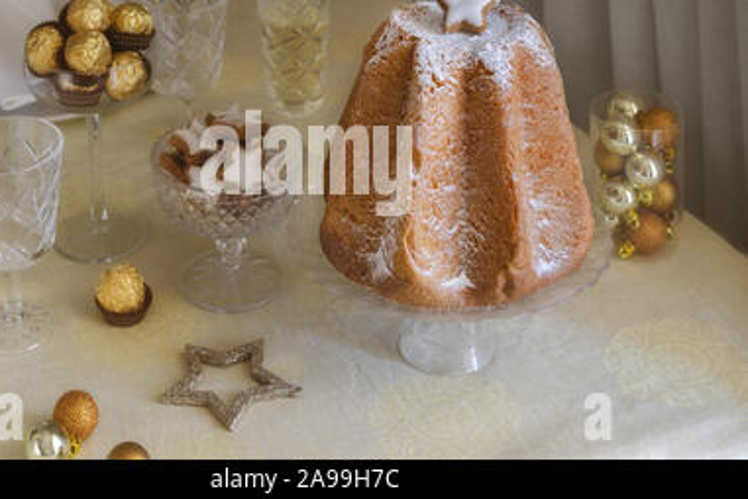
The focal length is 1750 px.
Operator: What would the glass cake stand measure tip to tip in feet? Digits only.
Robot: 0.7
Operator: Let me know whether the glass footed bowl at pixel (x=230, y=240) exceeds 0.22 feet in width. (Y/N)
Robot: Y
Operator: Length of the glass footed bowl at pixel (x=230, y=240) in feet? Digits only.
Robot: 0.5
